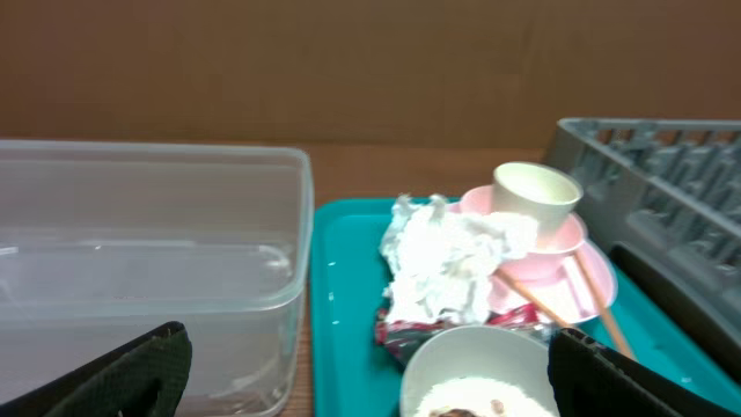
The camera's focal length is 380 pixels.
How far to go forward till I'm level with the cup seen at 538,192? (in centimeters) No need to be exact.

24

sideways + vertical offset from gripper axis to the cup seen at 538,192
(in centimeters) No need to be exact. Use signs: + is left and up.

[-15, -7]

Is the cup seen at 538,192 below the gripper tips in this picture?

no

